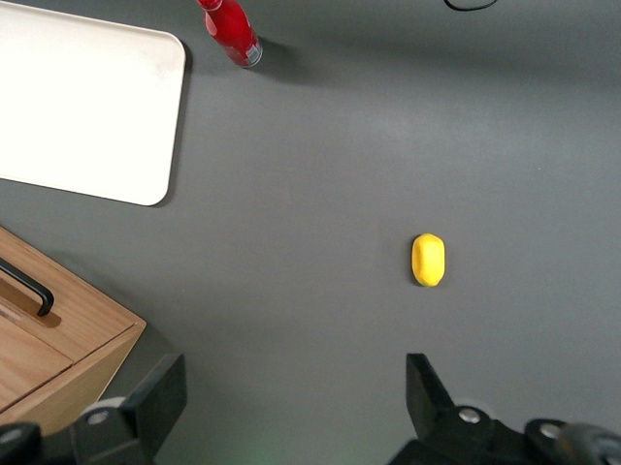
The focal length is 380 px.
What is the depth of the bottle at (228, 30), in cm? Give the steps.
True span: about 4.8 cm
Edges: (214, 38), (248, 21)
Apparent span = sqrt((248 - 214)^2 + (38 - 21)^2) = 38 px
Depth = focal length * true span / apparent span = 380 * 4.8 / 38 = 48.0 cm
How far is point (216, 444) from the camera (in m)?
0.64
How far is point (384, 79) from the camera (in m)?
0.56
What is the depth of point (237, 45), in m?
0.49
